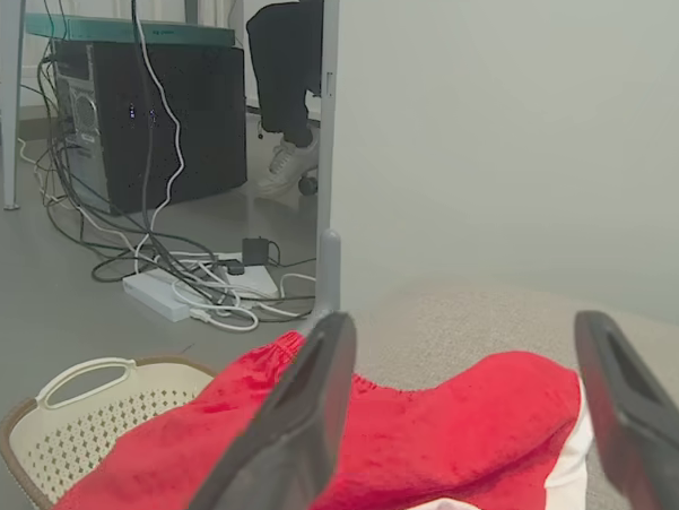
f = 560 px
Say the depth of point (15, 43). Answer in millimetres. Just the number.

1549

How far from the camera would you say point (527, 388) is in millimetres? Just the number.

301

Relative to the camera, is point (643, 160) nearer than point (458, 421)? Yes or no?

No.

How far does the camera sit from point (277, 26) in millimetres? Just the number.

1637

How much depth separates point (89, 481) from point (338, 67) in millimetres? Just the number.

610

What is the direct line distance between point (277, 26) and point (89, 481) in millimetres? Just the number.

1512

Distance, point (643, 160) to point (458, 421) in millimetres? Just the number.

582

